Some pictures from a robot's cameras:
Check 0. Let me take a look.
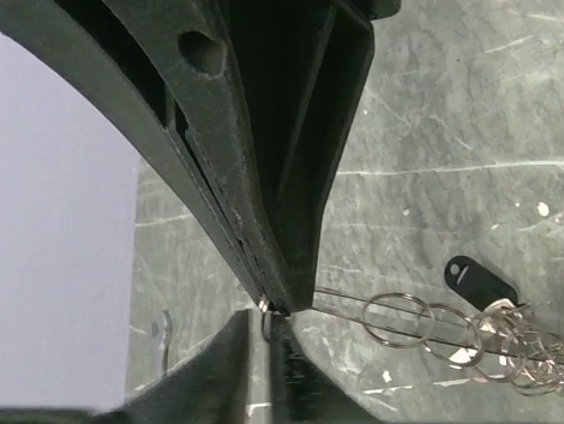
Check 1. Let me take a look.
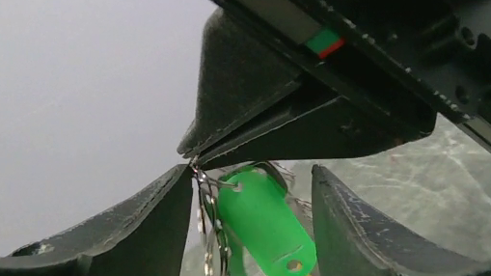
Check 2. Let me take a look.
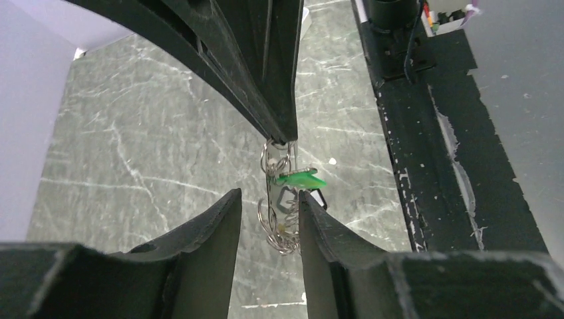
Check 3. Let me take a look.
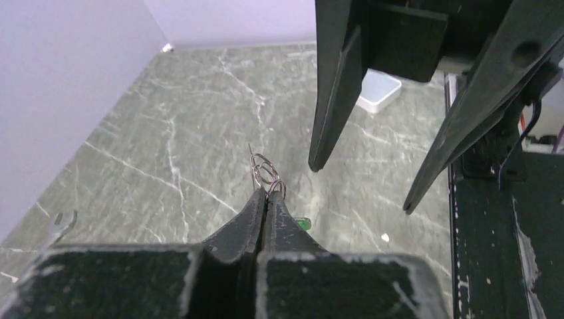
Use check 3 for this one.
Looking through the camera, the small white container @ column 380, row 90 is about 478mm away.
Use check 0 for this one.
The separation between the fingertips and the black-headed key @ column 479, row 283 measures 192mm.
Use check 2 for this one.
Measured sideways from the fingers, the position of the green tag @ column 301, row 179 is 17mm to the right.
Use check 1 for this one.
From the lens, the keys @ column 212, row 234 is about 148mm away.
